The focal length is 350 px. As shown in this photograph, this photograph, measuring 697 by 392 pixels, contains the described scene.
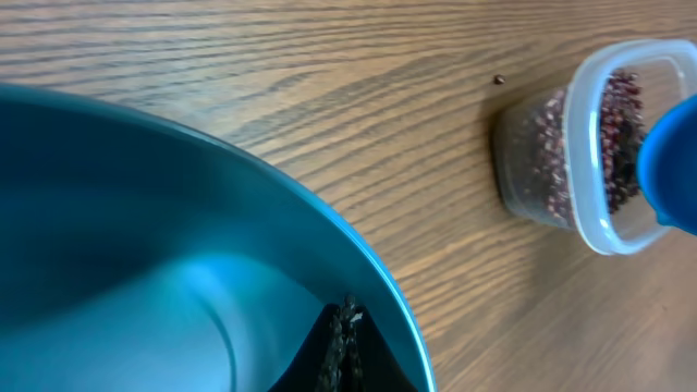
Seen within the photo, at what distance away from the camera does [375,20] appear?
198mm

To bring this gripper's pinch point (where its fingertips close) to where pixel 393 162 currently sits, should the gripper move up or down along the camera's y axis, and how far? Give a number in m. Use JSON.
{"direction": "up", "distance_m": 0.054}

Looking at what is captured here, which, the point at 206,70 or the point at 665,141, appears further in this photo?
the point at 665,141

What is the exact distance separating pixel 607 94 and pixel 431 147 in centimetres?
12.6

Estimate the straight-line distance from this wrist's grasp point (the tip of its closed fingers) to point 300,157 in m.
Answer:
0.10

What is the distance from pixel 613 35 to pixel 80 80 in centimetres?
41.2

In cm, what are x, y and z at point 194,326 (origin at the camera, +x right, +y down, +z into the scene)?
(-5.8, 4.8, 13.2)

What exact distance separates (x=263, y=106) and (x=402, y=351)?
126mm

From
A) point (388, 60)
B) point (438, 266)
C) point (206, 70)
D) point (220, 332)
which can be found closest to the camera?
point (220, 332)

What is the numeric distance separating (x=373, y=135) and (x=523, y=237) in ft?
0.50

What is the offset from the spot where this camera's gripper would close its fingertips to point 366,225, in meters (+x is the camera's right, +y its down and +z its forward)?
(0.010, -0.017, 0.105)

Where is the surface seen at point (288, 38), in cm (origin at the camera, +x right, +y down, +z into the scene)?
(-3.0, -7.8, 17.3)

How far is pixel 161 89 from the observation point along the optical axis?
0.15 metres

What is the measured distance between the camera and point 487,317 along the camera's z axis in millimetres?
253

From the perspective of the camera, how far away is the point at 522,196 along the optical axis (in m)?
0.23

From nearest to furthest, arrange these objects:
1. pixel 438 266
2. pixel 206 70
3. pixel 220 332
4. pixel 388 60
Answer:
pixel 220 332 < pixel 206 70 < pixel 388 60 < pixel 438 266

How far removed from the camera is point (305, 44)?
17.8 cm

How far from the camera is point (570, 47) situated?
11.51 inches

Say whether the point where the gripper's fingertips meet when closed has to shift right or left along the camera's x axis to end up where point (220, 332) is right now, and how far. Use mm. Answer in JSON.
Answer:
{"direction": "left", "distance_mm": 48}

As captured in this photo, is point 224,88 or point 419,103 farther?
point 419,103

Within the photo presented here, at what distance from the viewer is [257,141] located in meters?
0.17

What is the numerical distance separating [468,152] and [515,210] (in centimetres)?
5.6

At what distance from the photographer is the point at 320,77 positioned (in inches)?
7.18

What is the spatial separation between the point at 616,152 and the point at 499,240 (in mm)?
95

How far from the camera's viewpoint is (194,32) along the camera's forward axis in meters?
0.15

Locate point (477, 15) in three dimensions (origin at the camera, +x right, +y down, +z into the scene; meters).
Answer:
(0.086, -0.122, 0.237)

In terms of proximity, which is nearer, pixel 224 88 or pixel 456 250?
pixel 224 88
